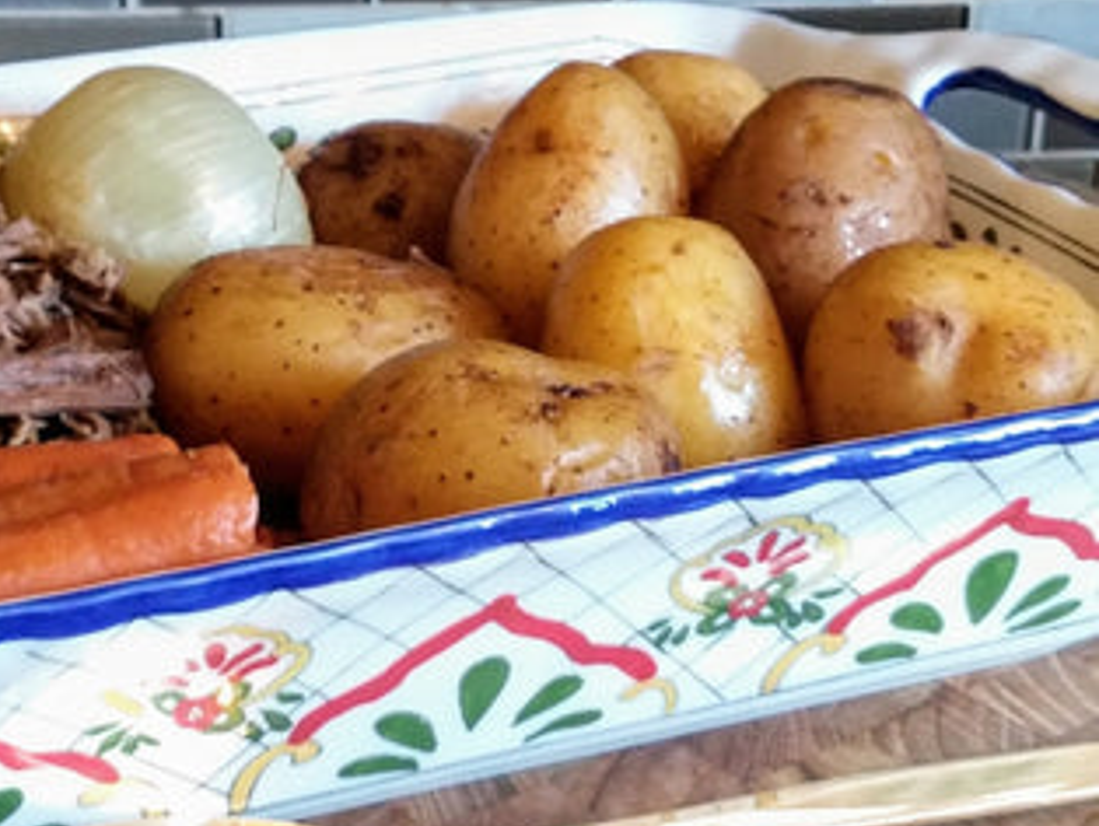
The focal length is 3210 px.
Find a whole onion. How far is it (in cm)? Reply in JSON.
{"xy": [152, 176], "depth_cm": 73.6}
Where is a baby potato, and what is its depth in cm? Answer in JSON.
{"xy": [477, 435], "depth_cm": 60.9}
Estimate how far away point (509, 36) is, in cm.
84.5
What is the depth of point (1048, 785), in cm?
58.5
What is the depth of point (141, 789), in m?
0.57
